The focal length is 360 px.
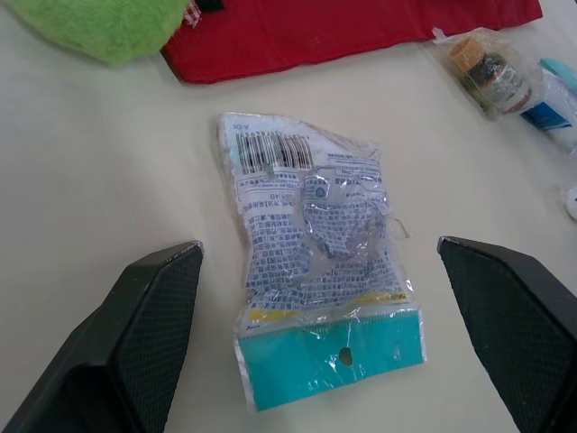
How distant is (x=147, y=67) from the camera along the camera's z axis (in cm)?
11.4

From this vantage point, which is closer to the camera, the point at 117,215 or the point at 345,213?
the point at 117,215

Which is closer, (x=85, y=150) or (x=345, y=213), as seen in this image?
(x=85, y=150)

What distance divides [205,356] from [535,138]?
293 millimetres

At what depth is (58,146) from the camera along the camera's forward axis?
3.67 inches

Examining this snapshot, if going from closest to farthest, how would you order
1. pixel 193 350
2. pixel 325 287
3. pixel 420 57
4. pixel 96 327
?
1. pixel 96 327
2. pixel 193 350
3. pixel 325 287
4. pixel 420 57

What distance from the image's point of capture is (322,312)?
4.31 inches

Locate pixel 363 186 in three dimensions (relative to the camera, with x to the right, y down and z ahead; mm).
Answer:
(29, -12, 140)

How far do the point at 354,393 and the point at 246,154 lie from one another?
0.269 ft

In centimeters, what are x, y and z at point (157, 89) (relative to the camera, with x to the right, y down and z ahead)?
(-4.3, -4.1, 11.3)

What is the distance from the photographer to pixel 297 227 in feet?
0.380

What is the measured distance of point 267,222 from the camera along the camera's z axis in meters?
0.112

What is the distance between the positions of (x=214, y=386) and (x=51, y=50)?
4.08 inches

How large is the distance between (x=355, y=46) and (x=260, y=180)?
0.341 feet

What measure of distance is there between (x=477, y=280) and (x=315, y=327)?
0.047 metres

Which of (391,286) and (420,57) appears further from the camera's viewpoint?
(420,57)

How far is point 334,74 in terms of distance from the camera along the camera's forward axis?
6.36 inches

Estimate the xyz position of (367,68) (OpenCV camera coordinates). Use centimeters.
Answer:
(3.9, -7.6, 17.9)

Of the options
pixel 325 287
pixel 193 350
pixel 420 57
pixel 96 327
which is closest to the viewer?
pixel 96 327

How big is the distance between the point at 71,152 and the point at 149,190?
22mm

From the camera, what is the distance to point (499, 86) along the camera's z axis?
0.231 m

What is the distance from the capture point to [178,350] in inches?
3.10

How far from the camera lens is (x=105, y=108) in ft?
0.338
